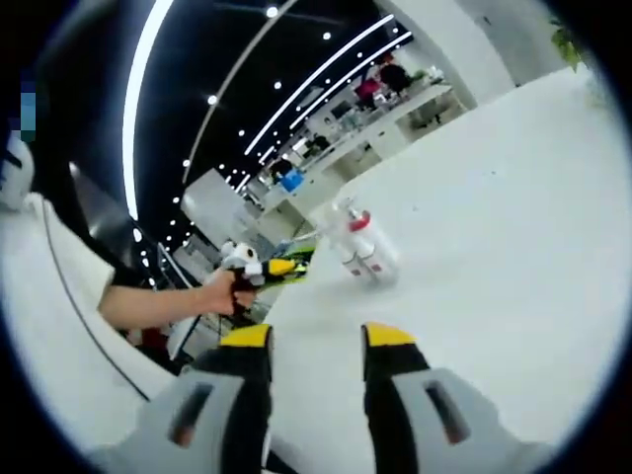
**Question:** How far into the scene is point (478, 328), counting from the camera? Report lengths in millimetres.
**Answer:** 174 mm

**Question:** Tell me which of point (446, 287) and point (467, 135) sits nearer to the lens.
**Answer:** Point (446, 287)

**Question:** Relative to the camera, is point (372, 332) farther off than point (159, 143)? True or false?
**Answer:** False

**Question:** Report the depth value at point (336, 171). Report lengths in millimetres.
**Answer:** 2979 mm

